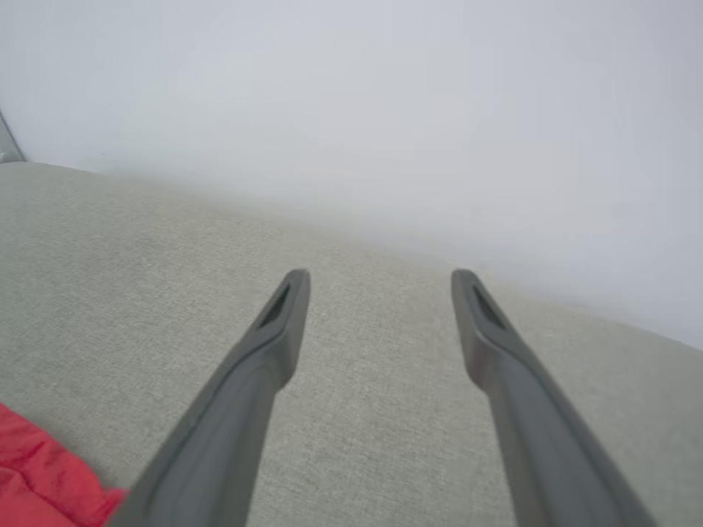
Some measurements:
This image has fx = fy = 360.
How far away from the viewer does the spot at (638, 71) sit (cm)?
The camera is separated from the spot at (638, 71) by 37.2 cm.

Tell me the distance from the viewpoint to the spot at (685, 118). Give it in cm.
Relative to the camera, the spot at (685, 118) sits at a depth of 38.0 cm.

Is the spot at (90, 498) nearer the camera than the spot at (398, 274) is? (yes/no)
Yes

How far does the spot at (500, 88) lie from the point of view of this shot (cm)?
The z-distance from the camera to the spot at (500, 88) is 43.0 cm.

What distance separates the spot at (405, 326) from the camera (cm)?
The camera depth at the spot at (405, 326) is 35.4 cm.

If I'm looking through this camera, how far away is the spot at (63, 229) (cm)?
The distance between the lens and the spot at (63, 229) is 42.9 cm.

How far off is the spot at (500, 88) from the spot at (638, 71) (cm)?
The straight-line distance between the spot at (638, 71) and the spot at (500, 88) is 15.2 cm.

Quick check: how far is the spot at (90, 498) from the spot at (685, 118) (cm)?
The spot at (90, 498) and the spot at (685, 118) sit about 65.6 cm from each other.

